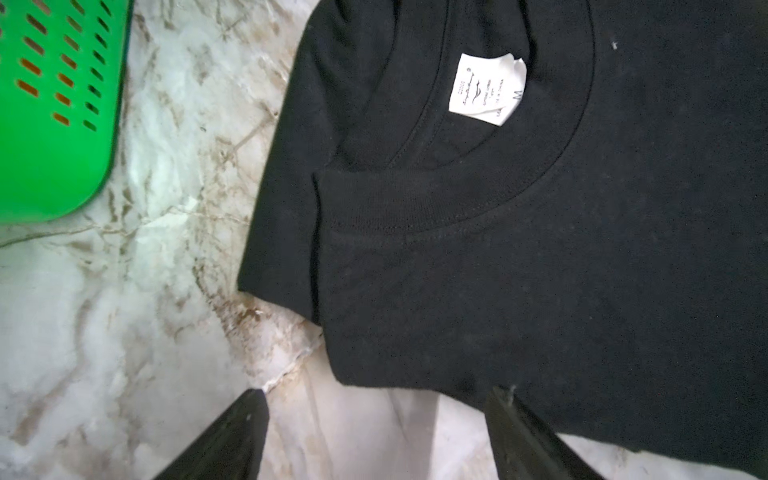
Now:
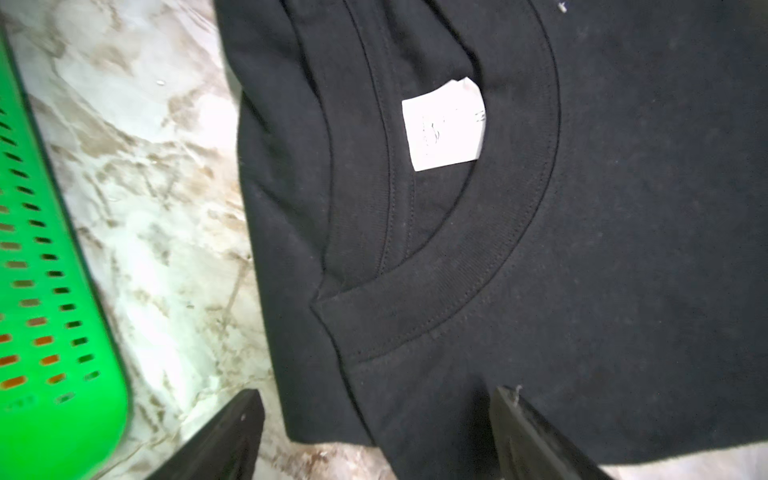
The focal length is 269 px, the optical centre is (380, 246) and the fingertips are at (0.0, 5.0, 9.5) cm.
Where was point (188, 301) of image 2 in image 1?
[203, 123]
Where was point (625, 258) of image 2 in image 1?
[584, 254]
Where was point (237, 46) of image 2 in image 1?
out of view
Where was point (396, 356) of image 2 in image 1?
[369, 241]
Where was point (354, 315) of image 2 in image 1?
[349, 192]
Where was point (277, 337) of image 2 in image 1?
[268, 190]
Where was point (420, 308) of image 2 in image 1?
[406, 212]
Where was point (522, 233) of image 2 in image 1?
[513, 196]
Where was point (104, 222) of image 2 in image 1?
[162, 21]
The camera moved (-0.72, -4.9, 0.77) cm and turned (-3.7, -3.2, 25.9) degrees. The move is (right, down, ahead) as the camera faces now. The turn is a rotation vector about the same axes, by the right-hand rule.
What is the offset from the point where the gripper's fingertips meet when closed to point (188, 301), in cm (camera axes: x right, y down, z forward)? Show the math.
Same point in image 1: (203, 123)
Lens distortion: small, but non-square pixels can throw off triangulation
Depth: about 13.2 cm
Right of the camera: about -9.4 cm
Down from the camera: about 2.5 cm
Offset = (right, down, depth) - fingertips = (-9.4, 2.5, 13.2) - (0.0, 5.0, 9.5) = (-9.4, -2.5, 3.7) cm
Would closing now pinch that exact spot? no
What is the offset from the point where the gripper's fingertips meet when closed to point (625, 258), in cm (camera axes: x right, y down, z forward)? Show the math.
Same point in image 1: (584, 254)
Lens distortion: small
Without the rotation = (584, 254) rotated by (3.7, 3.2, -25.9) degrees = (589, 139)
Parallax in y = 139 - 258 = -119 px
Pixels from centre = 139 - 246 = -107 px
Depth = (focal length * move down - pixels from centre * move ahead) / parallax = (269 * (-4.9) - (-107) * 0.77) / (-119) = (-1318.1 - (-82.39)) / (-119) = -1235.71 / (-119) = 10.4 cm
Right of the camera = (x - centre x) * depth / focal length = (625 - 380) * 10.4 / 269 = 9.5 cm
Down from the camera = (y - centre y) * depth / focal length = (258 - 246) * 10.4 / 269 = 0.5 cm
Offset = (right, down, depth) - fingertips = (9.5, 0.5, 10.4) - (0.0, 5.0, 9.5) = (9.5, -4.5, 0.9) cm
Would closing now pinch that exact spot? no
